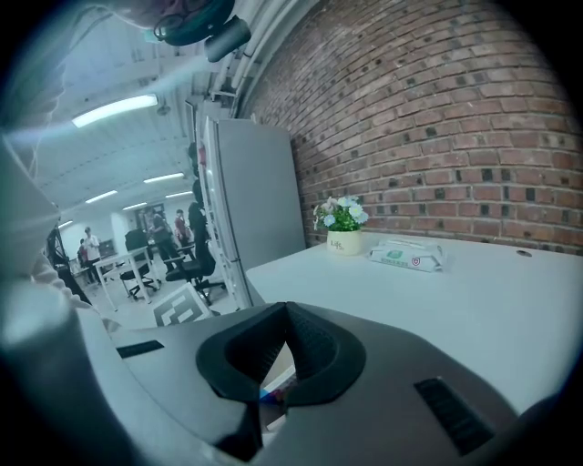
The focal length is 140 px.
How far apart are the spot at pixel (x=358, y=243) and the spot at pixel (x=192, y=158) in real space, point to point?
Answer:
~170.9 centimetres.
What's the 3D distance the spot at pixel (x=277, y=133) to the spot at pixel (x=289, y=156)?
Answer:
~18.0 centimetres.
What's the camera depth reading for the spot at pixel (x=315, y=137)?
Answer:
~76.5 centimetres.
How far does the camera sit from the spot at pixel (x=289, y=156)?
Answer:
~88.1 centimetres.
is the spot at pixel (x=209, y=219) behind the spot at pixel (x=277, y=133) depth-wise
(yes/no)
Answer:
Yes.
